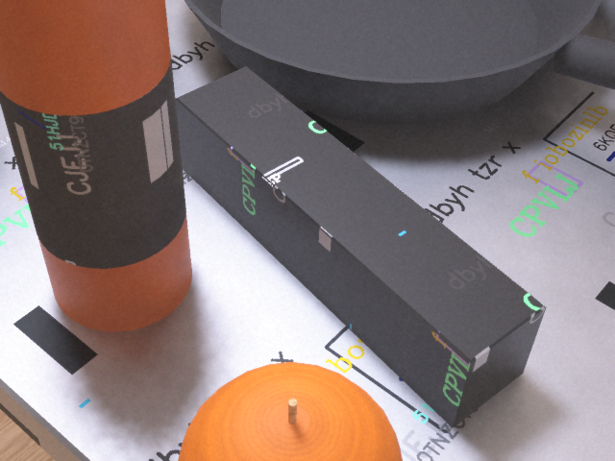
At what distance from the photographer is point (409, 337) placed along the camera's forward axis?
1.113 ft

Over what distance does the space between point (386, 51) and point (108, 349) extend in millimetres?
239

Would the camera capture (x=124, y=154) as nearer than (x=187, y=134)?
Yes

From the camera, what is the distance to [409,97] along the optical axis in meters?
0.436

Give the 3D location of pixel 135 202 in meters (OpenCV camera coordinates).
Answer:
(-0.062, -0.010, 0.325)

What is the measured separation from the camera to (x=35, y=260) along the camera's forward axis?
1.307 feet

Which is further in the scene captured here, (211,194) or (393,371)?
(211,194)

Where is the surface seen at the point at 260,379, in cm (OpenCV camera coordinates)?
(-1.5, 4.7, 28.4)

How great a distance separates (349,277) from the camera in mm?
355

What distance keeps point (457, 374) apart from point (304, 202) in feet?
0.306

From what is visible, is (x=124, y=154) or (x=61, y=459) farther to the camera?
(x=61, y=459)

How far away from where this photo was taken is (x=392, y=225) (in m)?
0.358

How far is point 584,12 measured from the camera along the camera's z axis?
1.550 ft

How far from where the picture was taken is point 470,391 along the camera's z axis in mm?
333

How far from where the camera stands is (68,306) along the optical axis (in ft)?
1.215

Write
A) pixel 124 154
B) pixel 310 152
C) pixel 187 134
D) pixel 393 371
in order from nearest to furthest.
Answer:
1. pixel 124 154
2. pixel 393 371
3. pixel 310 152
4. pixel 187 134

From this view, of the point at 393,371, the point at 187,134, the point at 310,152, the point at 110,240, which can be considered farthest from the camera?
the point at 187,134

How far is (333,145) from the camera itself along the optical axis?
1.277 ft

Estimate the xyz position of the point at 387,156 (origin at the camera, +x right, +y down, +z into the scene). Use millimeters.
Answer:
(40, -37, 452)

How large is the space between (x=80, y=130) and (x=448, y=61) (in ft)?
0.866

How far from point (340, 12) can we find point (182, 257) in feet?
0.739

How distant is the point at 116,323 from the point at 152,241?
0.151 feet

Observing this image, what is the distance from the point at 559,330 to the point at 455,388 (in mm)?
74
